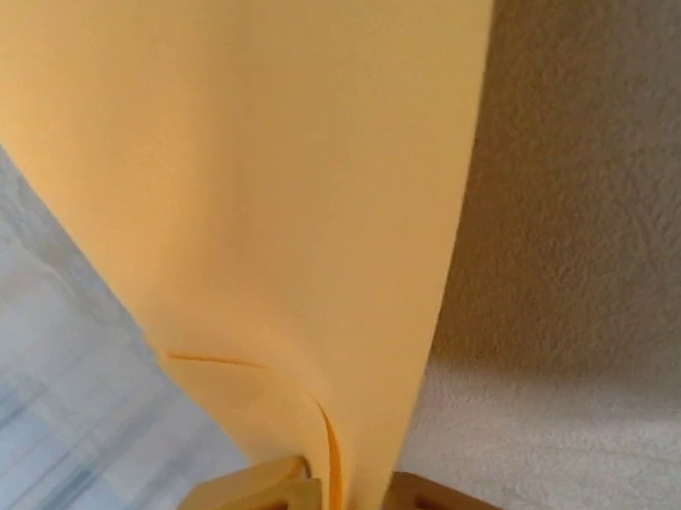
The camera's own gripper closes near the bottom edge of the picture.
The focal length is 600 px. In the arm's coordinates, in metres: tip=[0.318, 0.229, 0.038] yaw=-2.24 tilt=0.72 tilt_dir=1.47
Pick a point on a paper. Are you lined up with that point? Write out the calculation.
Paper: at (237, 108)
Where the gripper would land if lowered straight down: (443, 385)
Offset right in the image ~ -0.036 m
Offset up in the image ~ 0.047 m
Image right, in the arm's axes = (cos(yaw), sin(yaw)) = (cos(-2.24), sin(-2.24)) = (-0.620, -0.784)
Image up, in the arm's axes = (-sin(yaw), cos(yaw)) = (0.784, -0.620)
Move = offset right * image right + offset up * image up = -0.036 * (-0.620, -0.784) + 0.047 * (0.784, -0.620) = (0.059, -0.001) m
Goal = tip + move = (0.318, 0.229) + (0.059, -0.001) = (0.377, 0.228) m
Distance to move = sqrt(0.059**2 + (-0.001)**2) = 0.059 m
Lined up (within 0.02 m)? 0.059 >= 0.02, so no
